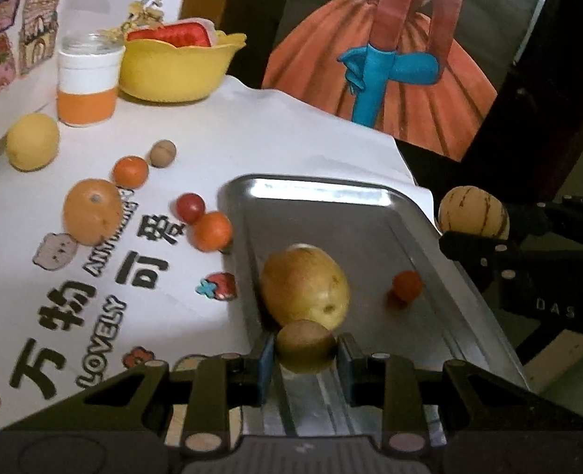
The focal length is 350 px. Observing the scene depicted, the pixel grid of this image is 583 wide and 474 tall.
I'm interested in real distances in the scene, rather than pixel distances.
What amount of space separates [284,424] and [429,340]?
0.449 ft

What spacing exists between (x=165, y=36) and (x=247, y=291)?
15.60 inches

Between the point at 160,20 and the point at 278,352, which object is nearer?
the point at 278,352

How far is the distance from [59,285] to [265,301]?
0.141 meters

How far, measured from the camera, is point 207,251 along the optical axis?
0.834ft

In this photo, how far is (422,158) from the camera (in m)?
0.931

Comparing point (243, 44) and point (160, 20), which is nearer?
point (160, 20)

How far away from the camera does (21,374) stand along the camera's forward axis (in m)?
0.140

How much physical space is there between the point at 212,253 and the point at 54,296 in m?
0.123

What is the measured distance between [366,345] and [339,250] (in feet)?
0.320

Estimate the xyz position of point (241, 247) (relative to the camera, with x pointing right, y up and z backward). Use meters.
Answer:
(-0.037, -0.007, -0.257)

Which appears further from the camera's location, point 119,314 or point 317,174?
point 317,174

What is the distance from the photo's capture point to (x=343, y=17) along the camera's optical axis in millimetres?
701

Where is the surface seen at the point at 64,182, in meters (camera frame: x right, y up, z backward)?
(-0.213, 0.053, -0.272)

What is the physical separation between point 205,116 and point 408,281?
35.2 cm

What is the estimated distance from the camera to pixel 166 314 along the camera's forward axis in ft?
0.673

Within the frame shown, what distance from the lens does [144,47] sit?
0.357 m

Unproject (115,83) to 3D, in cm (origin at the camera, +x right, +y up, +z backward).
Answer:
(-21.6, 19.1, -35.7)

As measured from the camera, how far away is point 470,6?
64.4 centimetres

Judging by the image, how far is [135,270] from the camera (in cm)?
22.6

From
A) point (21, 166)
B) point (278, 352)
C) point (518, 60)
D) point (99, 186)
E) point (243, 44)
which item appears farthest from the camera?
point (518, 60)

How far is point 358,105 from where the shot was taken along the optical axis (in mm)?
845

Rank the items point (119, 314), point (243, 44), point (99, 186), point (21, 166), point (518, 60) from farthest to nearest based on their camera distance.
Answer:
point (518, 60), point (243, 44), point (21, 166), point (99, 186), point (119, 314)
